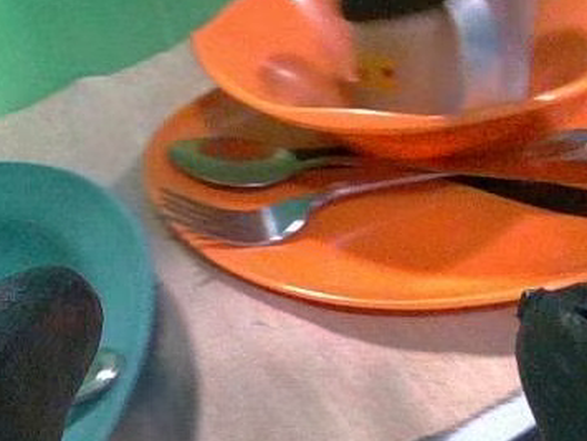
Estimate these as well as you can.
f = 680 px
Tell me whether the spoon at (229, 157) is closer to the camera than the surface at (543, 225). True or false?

false

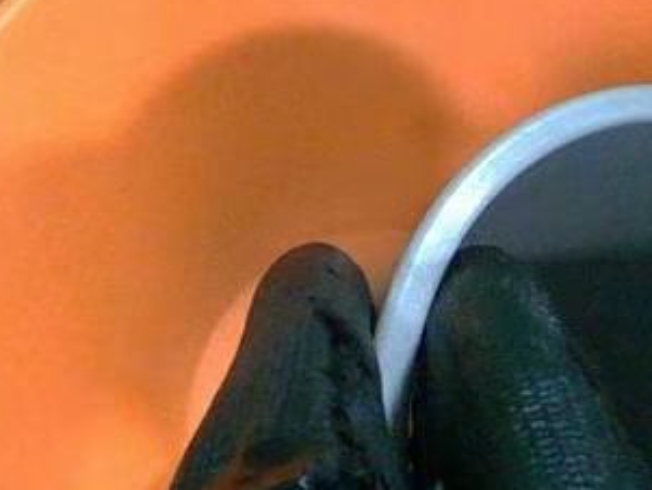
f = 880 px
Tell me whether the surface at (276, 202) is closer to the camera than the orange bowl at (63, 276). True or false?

false

